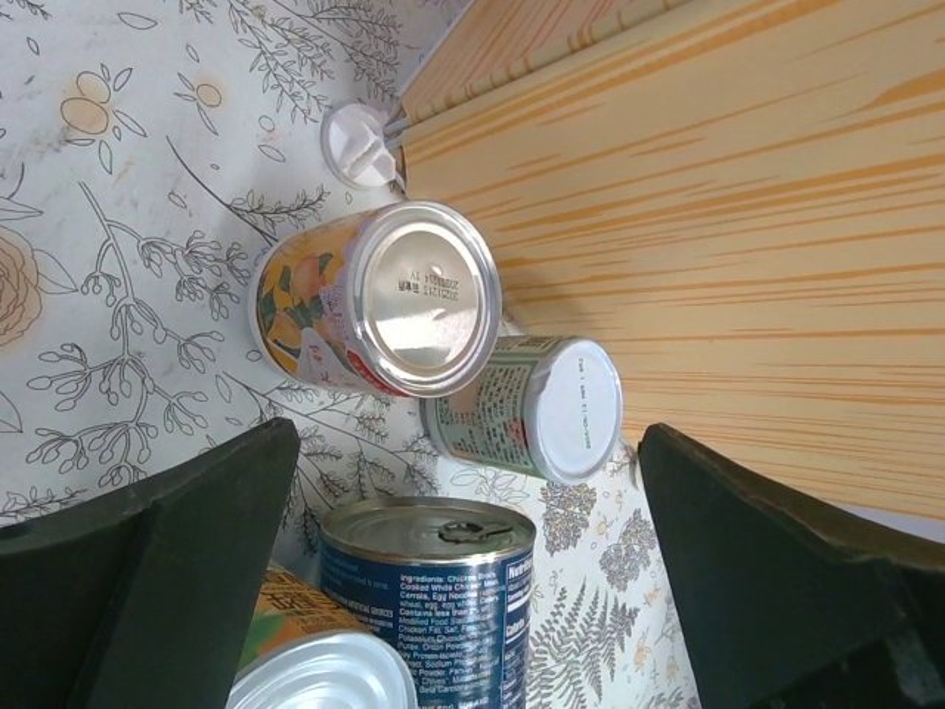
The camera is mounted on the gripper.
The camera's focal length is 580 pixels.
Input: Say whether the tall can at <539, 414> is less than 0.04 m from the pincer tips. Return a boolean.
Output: False
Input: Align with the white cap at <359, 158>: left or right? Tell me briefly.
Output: The white cap at <359, 158> lies to the gripper's left.
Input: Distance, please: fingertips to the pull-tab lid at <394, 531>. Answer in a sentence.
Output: Measured from the fingertips, the pull-tab lid at <394, 531> is 8.7 cm away.
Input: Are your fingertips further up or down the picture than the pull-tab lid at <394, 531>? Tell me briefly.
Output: The fingertips are further up in the picture.
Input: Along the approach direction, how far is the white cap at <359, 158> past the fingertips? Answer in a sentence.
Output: Measured along the approach axis, the fingertips are short of the white cap at <359, 158> by 13.7 cm.
